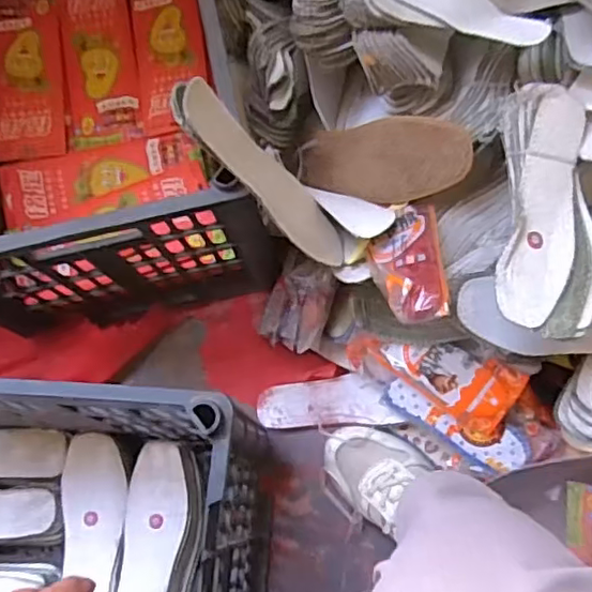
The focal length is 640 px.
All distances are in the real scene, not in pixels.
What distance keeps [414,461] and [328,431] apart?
107 mm

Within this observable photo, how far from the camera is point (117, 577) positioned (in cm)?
69.8

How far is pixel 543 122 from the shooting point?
1.893 ft

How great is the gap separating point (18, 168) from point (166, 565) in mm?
503

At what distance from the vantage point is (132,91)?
2.782ft

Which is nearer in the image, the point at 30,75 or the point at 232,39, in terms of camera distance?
the point at 232,39

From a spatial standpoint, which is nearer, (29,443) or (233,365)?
(29,443)

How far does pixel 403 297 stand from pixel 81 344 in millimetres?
435

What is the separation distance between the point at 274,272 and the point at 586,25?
42.0cm

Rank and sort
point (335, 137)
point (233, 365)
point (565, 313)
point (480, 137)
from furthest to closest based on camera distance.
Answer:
1. point (233, 365)
2. point (335, 137)
3. point (480, 137)
4. point (565, 313)

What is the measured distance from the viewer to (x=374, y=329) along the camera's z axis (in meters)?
0.692

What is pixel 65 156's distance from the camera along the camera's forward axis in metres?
0.819

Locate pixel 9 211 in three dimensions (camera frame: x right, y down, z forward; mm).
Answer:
(-348, -101, 811)

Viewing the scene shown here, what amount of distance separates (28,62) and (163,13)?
0.182 meters

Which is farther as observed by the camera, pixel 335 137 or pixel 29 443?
pixel 29 443

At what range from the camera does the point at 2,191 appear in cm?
81.4

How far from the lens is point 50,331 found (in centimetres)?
81.6

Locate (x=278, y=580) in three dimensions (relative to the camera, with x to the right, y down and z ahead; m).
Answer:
(-0.018, 0.324, 0.719)

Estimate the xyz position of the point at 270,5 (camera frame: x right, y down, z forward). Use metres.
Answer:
(-0.027, -0.321, 0.731)

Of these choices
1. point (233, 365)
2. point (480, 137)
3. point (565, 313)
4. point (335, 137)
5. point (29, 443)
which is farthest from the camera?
point (233, 365)

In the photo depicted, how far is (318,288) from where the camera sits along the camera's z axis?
733 millimetres

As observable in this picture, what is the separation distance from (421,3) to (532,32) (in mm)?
104

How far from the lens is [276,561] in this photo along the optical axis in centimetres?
72.5
